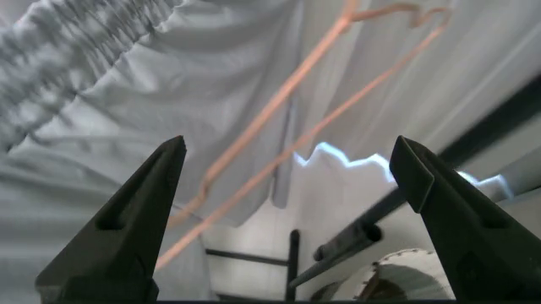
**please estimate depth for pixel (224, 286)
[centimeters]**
About 95.6 cm.

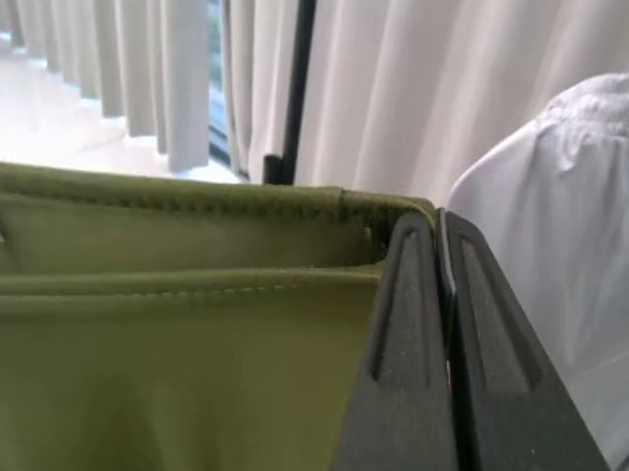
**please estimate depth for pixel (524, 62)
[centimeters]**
About 103.0 cm.

